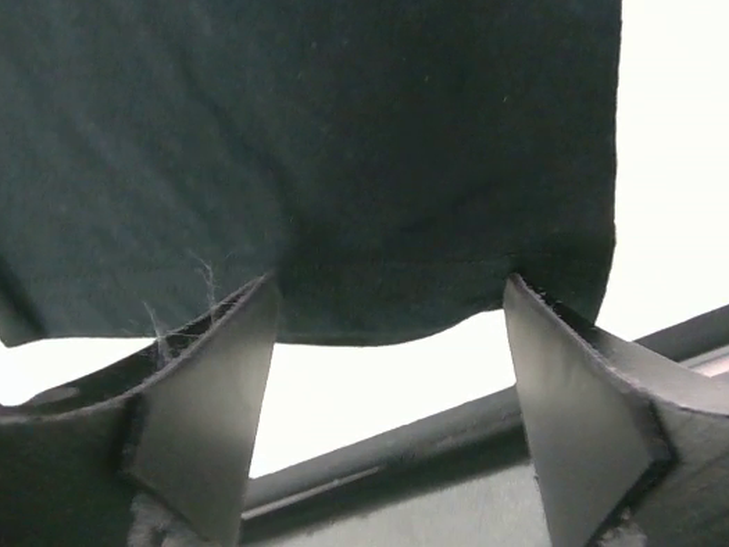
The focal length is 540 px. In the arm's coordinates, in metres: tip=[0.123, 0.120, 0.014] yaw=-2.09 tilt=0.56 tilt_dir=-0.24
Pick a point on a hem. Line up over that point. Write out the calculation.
Hem: at (372, 306)
Spot straight below the gripper: (392, 284)
Error right in the image ≈ -0.005 m
Error up in the image ≈ -0.007 m
Image right, in the arm's axes = (cos(yaw), sin(yaw)) = (cos(-2.09), sin(-2.09)) = (-0.496, -0.868)
Image up, in the arm's axes = (-sin(yaw), cos(yaw)) = (0.868, -0.496)
Move = error right × image right + error up × image up = -0.005 × (-0.496, -0.868) + (-0.007) × (0.868, -0.496) = (-0.004, 0.008) m
Goal = tip + move = (0.123, 0.120) + (-0.004, 0.008) = (0.119, 0.128) m
Length of the move = √((-0.004)² + 0.008²) = 0.009 m
Already lined up (within 0.02 m)? 0.009 < 0.02, so yes
